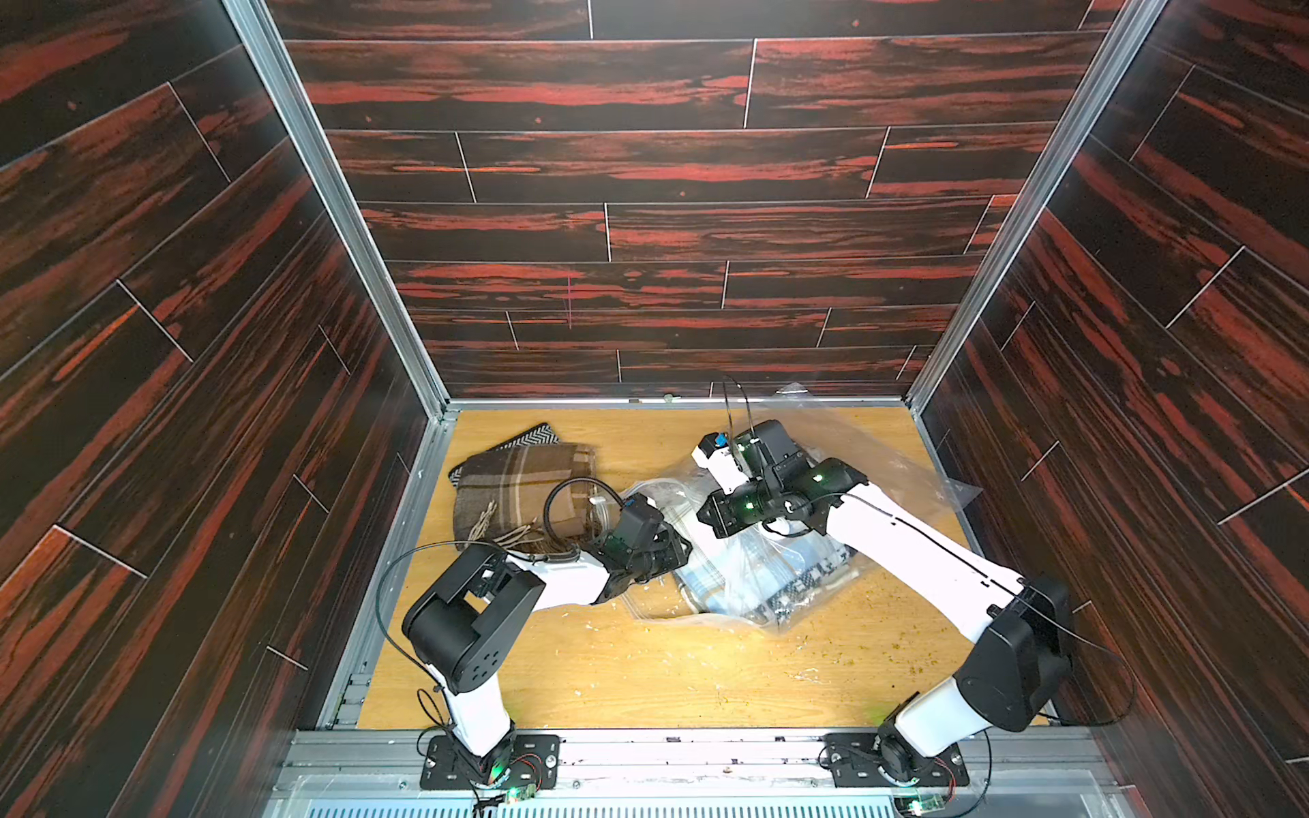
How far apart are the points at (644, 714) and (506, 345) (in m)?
0.801
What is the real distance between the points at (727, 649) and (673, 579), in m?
0.155
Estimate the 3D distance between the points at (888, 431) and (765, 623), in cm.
65.4
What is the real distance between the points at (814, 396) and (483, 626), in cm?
100.3
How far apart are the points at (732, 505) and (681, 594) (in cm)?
27.3
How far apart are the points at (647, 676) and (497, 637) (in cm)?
43.4
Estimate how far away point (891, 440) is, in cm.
116.5
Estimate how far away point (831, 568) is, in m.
0.880
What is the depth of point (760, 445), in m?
0.627
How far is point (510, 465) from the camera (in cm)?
103.8
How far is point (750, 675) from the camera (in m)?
0.837
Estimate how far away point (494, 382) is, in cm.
122.9
